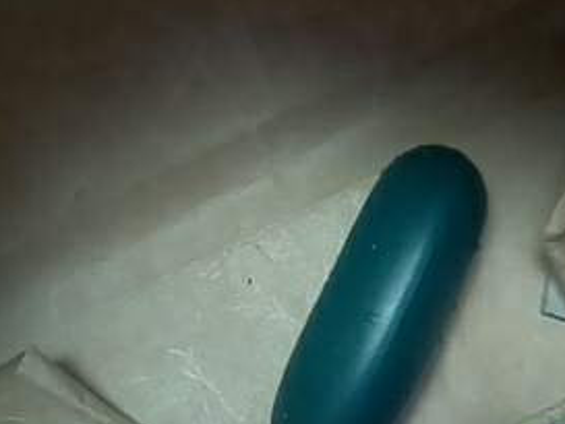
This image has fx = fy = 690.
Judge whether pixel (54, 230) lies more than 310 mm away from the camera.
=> no
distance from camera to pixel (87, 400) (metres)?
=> 0.149 m
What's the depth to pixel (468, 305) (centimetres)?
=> 14.2 cm
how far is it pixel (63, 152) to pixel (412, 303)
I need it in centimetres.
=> 7.8 cm
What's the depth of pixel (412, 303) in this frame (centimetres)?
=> 12.8 cm
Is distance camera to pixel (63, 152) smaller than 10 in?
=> yes
